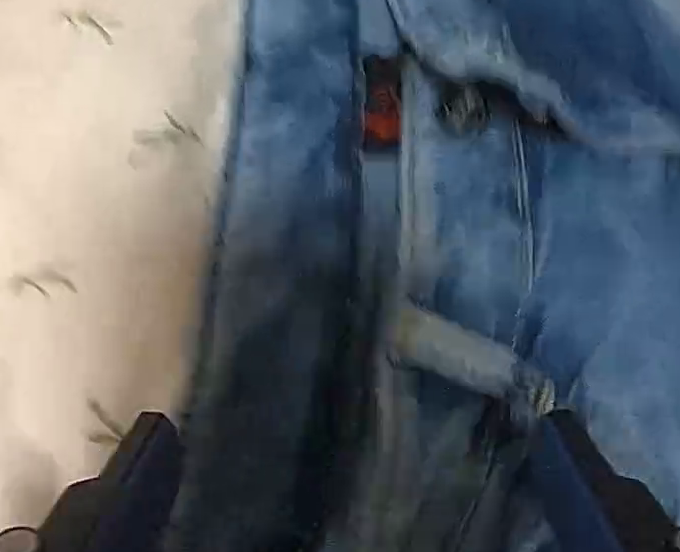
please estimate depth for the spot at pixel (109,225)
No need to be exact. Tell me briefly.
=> I'd say 0.14 m.
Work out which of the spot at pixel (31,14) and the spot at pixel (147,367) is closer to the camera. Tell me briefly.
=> The spot at pixel (147,367) is closest.
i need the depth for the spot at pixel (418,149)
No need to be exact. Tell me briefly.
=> Its depth is about 0.16 m.
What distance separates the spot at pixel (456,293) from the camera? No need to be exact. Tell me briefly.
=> About 0.15 m.
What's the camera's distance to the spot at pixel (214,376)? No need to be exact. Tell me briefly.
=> Close to 0.13 m.
